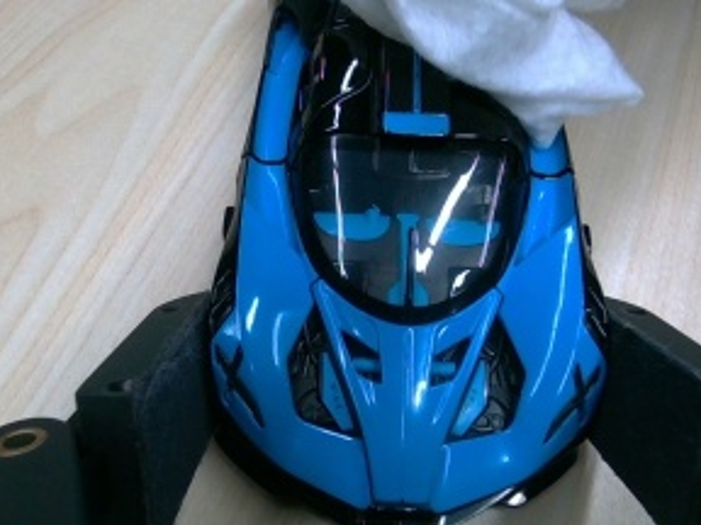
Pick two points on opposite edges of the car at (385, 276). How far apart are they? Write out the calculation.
Physical size ~ 6.2 cm
Edges: (225, 238), (603, 329)
Size in the image = sqrt((603 - 225)**2 + (329 - 238)**2) = 389 px
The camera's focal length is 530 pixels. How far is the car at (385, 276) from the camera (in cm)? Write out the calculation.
Depth = focal length * physical size / size in the image = 530 * 6.2 / 389 = 8.4 cm
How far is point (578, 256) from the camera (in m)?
0.084
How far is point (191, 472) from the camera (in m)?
0.076
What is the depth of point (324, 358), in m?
0.080
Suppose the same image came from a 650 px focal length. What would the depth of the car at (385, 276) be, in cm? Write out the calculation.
Depth = focal length * physical size / size in the image = 650 * 6.2 / 389 = 10.4 cm
